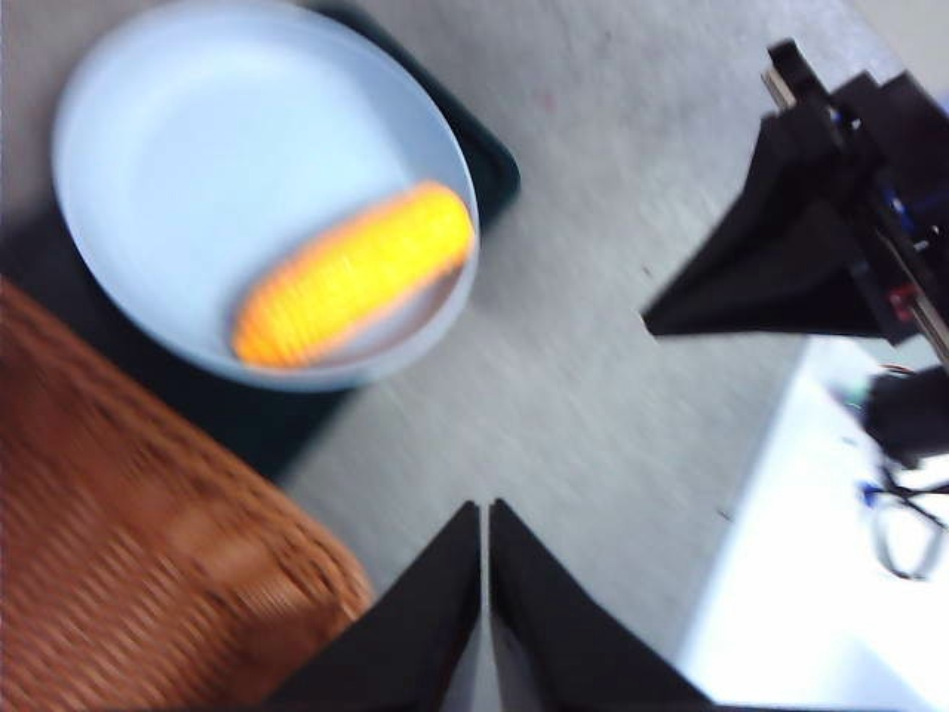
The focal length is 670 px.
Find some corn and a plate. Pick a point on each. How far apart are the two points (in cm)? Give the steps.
Corn: pixel (353, 273), depth ≈ 33.1 cm
Plate: pixel (180, 134), depth ≈ 35.7 cm
Difference across the image ≈ 12.3 cm
Depth difference = 35.7 - 33.1 = 2.6 cm
Straight-line distance = sqrt(difference across the image^2 + depth difference^2) = sqrt(12.3^2 + 2.6^2) = 12.6 cm
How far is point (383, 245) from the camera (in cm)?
34.2
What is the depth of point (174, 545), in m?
0.284
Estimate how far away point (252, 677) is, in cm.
28.3
